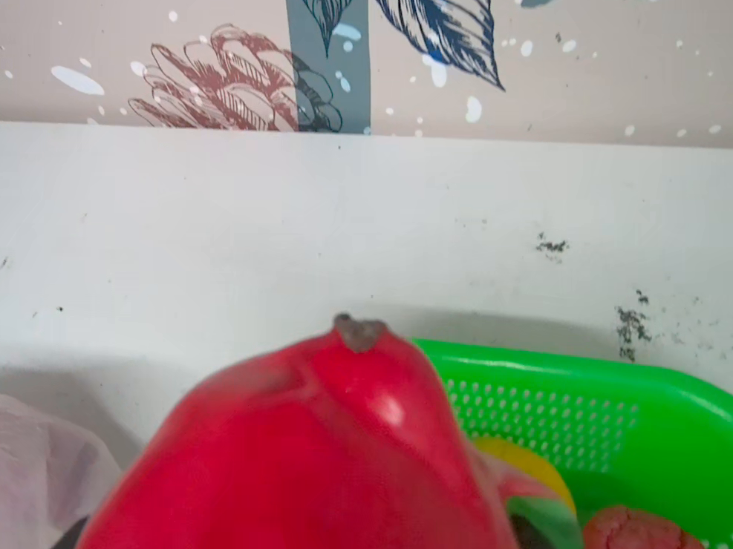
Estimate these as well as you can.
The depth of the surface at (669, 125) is 22.1 in.
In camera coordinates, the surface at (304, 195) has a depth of 20.7 in.
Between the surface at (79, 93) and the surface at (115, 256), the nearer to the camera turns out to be the surface at (115, 256).
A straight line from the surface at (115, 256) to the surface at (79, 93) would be 10.0 in long.
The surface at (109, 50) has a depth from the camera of 21.5 in.
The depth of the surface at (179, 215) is 20.2 in.
